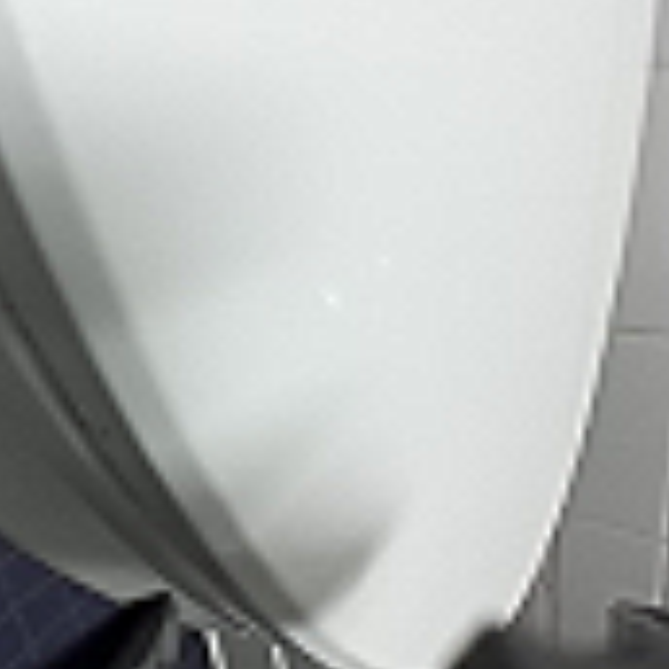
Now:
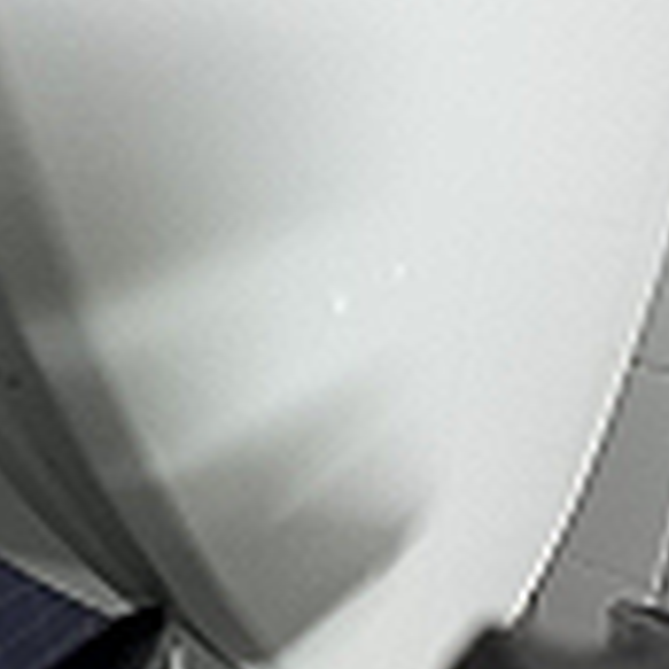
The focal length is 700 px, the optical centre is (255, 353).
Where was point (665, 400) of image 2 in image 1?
[648, 360]
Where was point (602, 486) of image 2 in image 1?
[602, 447]
